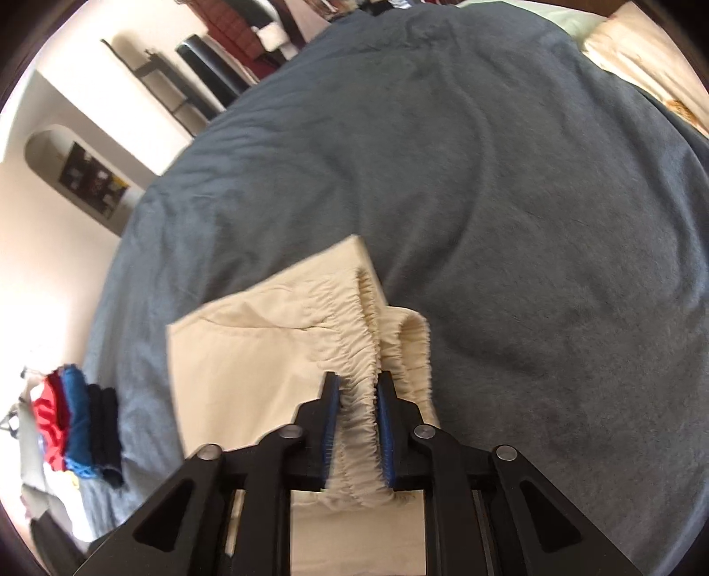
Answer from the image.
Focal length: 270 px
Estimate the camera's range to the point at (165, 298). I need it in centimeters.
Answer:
31.6 centimeters
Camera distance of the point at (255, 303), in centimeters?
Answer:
15.6 centimeters
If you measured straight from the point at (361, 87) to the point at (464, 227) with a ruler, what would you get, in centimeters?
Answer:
32.8 centimeters
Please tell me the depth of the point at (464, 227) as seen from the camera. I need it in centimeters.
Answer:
14.8 centimeters
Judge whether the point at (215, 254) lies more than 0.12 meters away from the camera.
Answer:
yep
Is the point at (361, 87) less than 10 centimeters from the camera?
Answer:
nope
